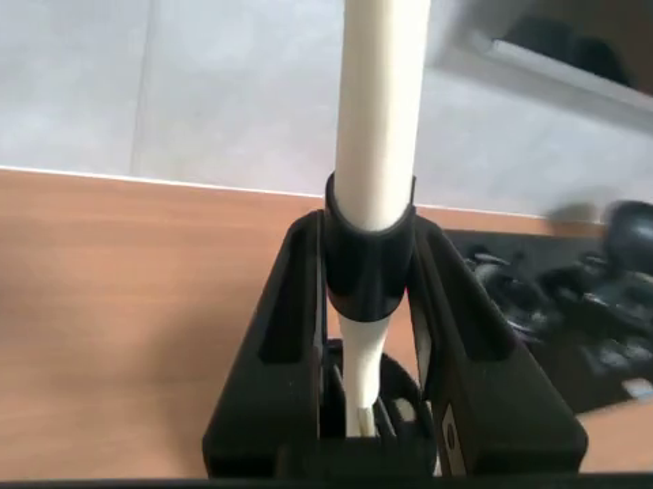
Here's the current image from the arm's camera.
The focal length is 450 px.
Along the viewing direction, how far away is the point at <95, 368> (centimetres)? About 47.8 centimetres.
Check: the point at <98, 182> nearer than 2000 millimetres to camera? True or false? true
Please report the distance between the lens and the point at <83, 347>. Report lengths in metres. The depth is 0.490 metres.
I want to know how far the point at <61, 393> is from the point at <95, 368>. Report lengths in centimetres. Roughly 4.0 centimetres.
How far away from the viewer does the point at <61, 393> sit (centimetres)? Roughly 44.7 centimetres from the viewpoint.
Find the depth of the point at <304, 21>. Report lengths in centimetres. The point at <304, 21> sits about 62.6 centimetres away.
